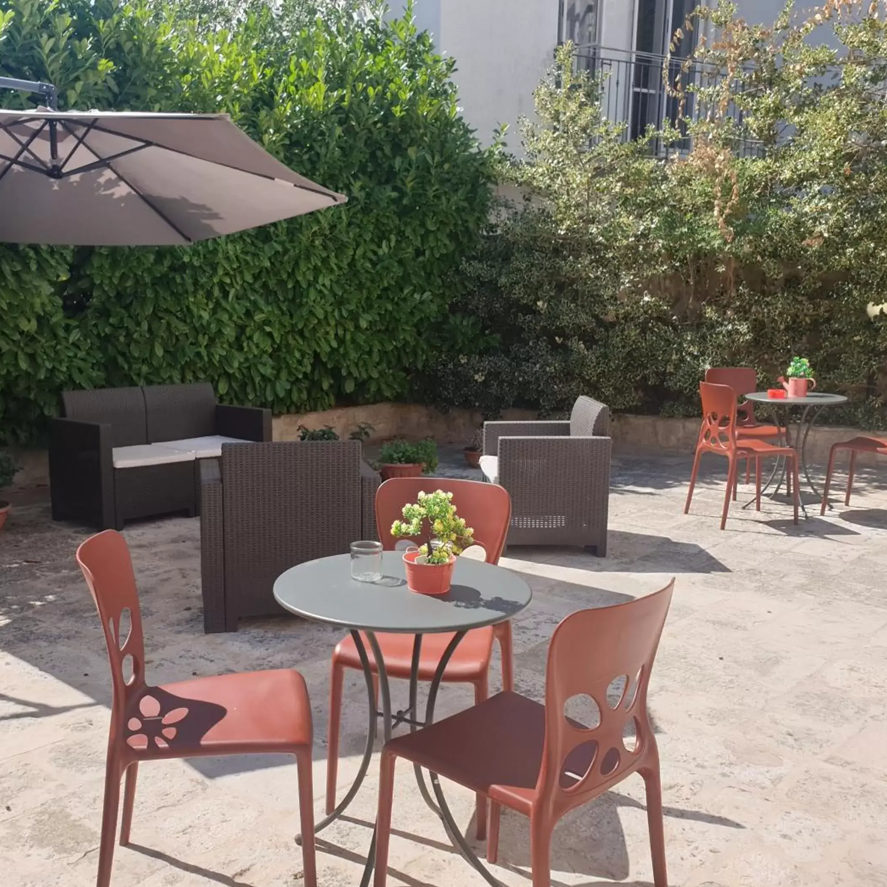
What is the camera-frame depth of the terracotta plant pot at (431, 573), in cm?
276.0
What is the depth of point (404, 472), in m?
8.17
